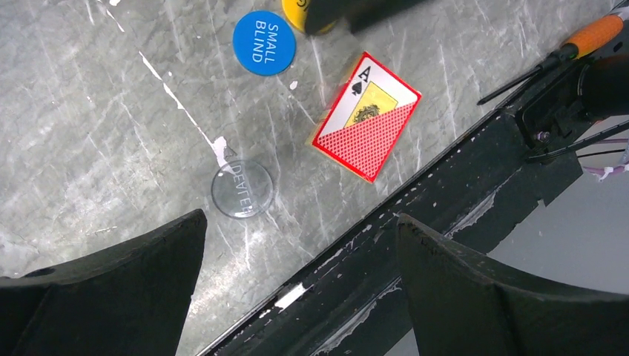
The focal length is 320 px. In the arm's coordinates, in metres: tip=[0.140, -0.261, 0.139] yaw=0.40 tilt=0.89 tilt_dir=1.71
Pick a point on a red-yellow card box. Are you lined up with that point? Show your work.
Red-yellow card box: pixel (366, 117)
Going straight down, the gripper lands at: (260, 194)
Offset right in the image ≈ 0.084 m
Offset up in the image ≈ 0.065 m
Image right, in the arm's axes = (cos(yaw), sin(yaw)) = (cos(0.40), sin(0.40)) = (0.921, 0.389)
Image up, in the arm's axes = (-sin(yaw), cos(yaw)) = (-0.389, 0.921)
Move = offset right × image right + offset up × image up = 0.084 × (0.921, 0.389) + 0.065 × (-0.389, 0.921) = (0.052, 0.093) m
Target = tip + move = (0.140, -0.261) + (0.052, 0.093) = (0.192, -0.168) m
Length of the move = √(0.052² + 0.093²) = 0.107 m
Lined up (within 0.02 m)? 0.107 ≥ 0.02, so no
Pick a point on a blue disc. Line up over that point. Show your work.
Blue disc: pixel (264, 42)
Going straight down, the gripper lands at: (260, 194)
Offset right in the image ≈ 0.001 m
Offset up in the image ≈ 0.122 m
Image right, in the arm's axes = (cos(yaw), sin(yaw)) = (cos(0.40), sin(0.40)) = (0.921, 0.389)
Image up, in the arm's axes = (-sin(yaw), cos(yaw)) = (-0.389, 0.921)
Move = offset right × image right + offset up × image up = 0.001 × (0.921, 0.389) + 0.122 × (-0.389, 0.921) = (-0.047, 0.113) m
Target = tip + move = (0.140, -0.261) + (-0.047, 0.113) = (0.093, -0.148) m
Length of the move = √((-0.047)² + 0.113²) = 0.122 m
Lined up before the move (within 0.02 m)? 0.122 ≥ 0.02, so no
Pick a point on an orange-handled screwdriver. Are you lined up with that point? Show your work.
Orange-handled screwdriver: pixel (586, 41)
Going straight down, the gripper lands at: (260, 194)
Offset right in the image ≈ 0.334 m
Offset up in the image ≈ 0.159 m
Image right, in the arm's axes = (cos(yaw), sin(yaw)) = (cos(0.40), sin(0.40)) = (0.921, 0.389)
Image up, in the arm's axes = (-sin(yaw), cos(yaw)) = (-0.389, 0.921)
Move = offset right × image right + offset up × image up = 0.334 × (0.921, 0.389) + 0.159 × (-0.389, 0.921) = (0.246, 0.276) m
Target = tip + move = (0.140, -0.261) + (0.246, 0.276) = (0.386, 0.015) m
Length of the move = √(0.246² + 0.276²) = 0.370 m
Lined up (within 0.02 m)? 0.370 ≥ 0.02, so no
